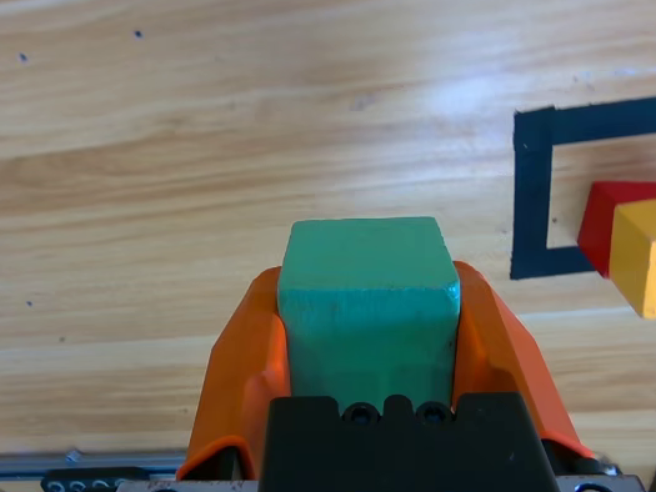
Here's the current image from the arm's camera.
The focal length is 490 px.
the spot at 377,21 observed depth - 0.241 m
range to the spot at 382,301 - 0.109 m
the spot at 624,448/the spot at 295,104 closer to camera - the spot at 295,104
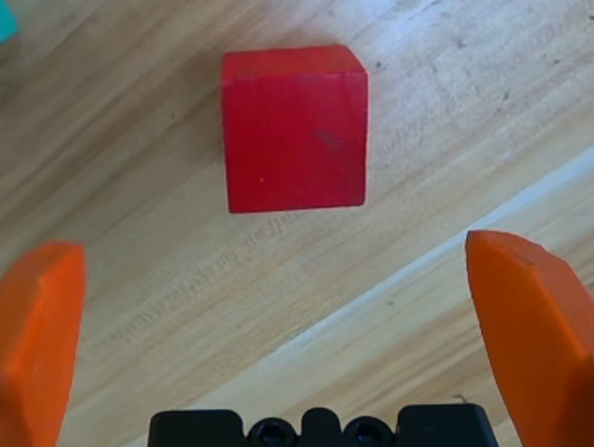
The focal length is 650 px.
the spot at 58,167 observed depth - 0.218 m
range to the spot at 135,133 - 0.216 m
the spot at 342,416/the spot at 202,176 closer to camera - the spot at 202,176
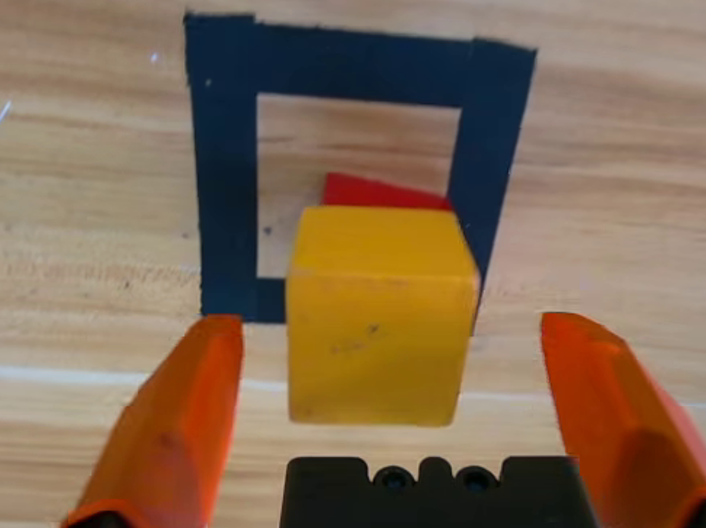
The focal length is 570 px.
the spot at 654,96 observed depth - 0.176 m
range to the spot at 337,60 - 0.171 m
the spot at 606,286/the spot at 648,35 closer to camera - the spot at 648,35
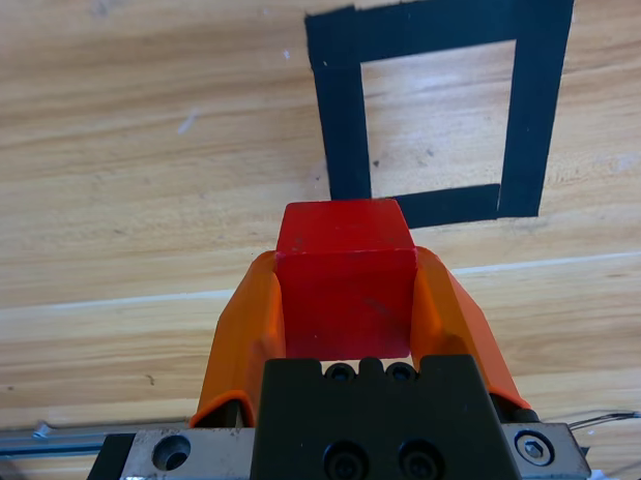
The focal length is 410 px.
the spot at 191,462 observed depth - 0.071 m
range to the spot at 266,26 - 0.161 m
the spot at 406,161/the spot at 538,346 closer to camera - the spot at 406,161
